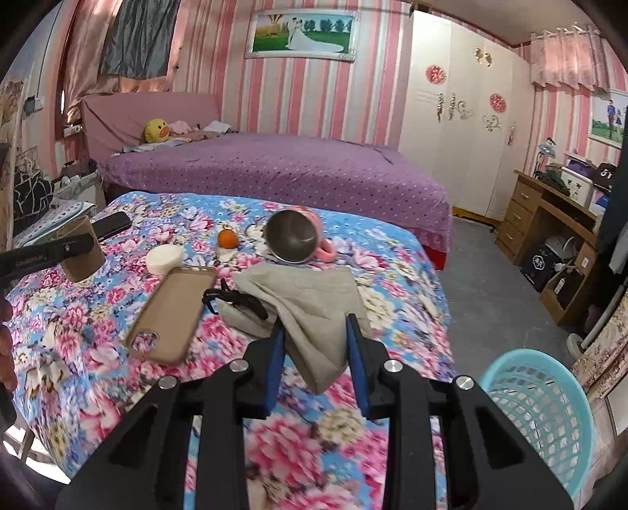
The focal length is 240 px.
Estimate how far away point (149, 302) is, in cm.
23.6
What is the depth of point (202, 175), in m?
1.01
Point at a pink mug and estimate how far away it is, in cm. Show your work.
Location: (293, 232)
Edge pixels: (283, 209), (307, 260)
Size in pixels = √((307 - 283)² + (260 - 209)²) = 56 px
True size ≈ 7.8 cm
Distance = focal length × true size / size in pixels = 240 × 7.8 / 56 = 33.4 cm
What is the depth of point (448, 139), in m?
1.91
